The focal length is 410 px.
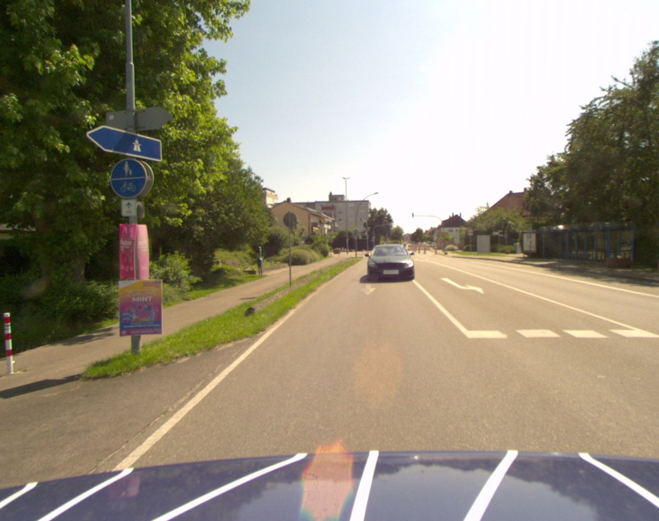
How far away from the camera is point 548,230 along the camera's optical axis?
32385 millimetres

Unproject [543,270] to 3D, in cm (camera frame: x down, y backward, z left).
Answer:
(61, -2215, -1231)

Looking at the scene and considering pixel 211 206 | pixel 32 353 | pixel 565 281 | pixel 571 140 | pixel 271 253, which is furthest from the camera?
pixel 271 253

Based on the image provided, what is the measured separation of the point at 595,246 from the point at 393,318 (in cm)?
2955

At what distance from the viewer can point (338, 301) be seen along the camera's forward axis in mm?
11792

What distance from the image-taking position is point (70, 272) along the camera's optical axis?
40.0 ft

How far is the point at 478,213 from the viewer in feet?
236

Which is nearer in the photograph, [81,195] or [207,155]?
[81,195]

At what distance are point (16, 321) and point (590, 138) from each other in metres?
27.9

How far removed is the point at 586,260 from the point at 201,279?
27.3 m

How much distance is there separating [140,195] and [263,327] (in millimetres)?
3319

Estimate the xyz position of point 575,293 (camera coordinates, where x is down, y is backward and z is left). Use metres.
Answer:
(1.06, -12.39, -7.98)

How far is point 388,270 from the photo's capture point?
1675 centimetres

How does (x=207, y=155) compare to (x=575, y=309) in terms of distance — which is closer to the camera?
(x=575, y=309)

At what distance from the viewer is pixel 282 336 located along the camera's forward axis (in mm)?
7738

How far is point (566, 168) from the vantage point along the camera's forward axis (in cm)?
2425

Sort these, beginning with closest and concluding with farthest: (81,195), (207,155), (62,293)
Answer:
(81,195) → (62,293) → (207,155)

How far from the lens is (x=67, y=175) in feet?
30.4

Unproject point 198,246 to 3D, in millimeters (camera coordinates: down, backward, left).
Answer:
(-765, -22796, 6762)

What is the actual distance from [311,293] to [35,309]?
7.40 m

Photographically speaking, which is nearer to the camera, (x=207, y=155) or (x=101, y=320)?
(x=101, y=320)

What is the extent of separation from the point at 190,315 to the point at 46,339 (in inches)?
140

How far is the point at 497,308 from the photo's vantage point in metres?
9.64
